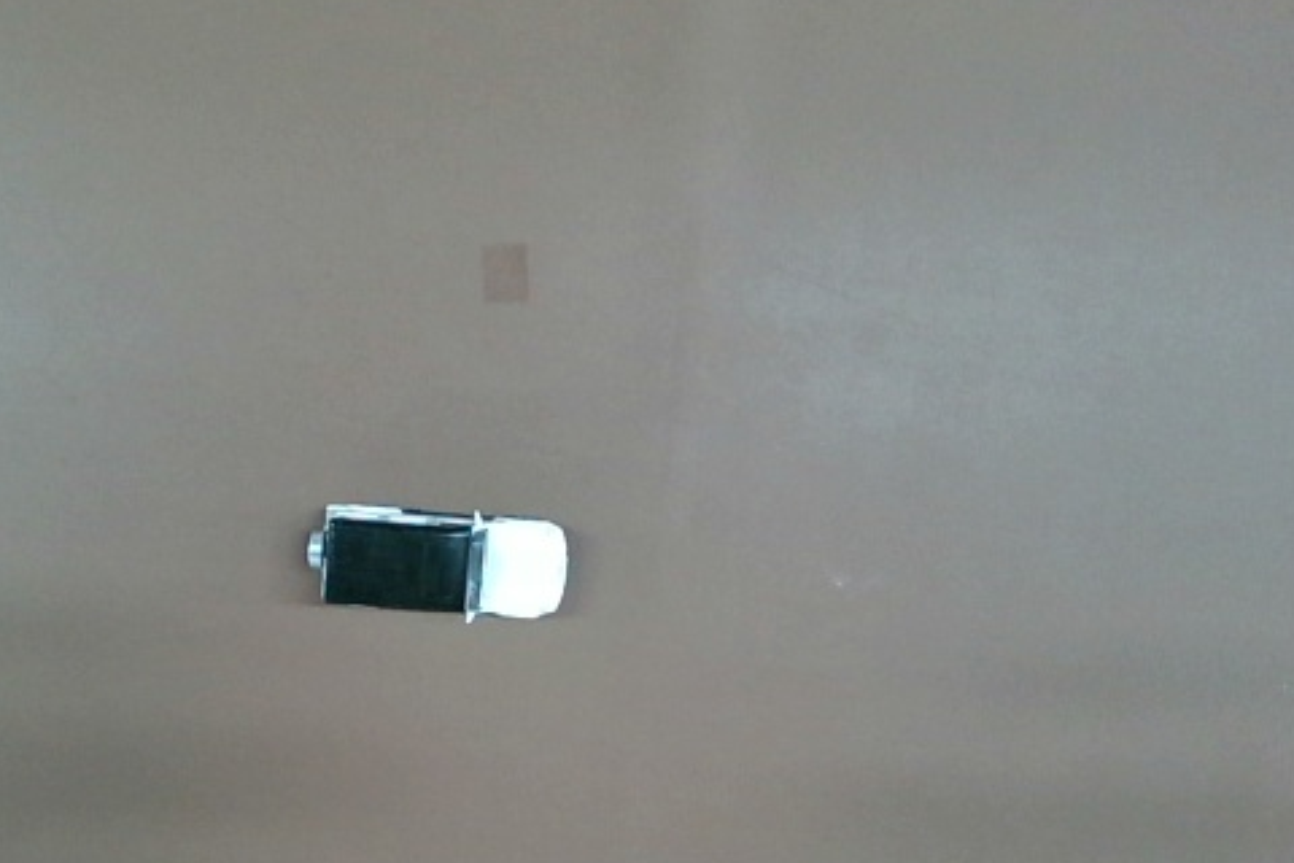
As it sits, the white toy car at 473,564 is 41 millimetres tall.
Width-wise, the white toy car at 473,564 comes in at 47 millimetres.
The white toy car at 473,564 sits 529 millimetres from the camera.
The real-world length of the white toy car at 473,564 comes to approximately 132 millimetres.
